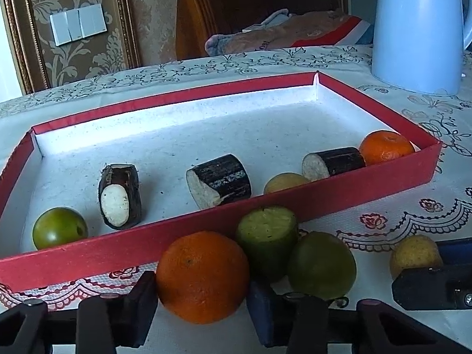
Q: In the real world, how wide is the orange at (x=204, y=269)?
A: about 4 cm
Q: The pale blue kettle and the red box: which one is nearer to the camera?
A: the red box
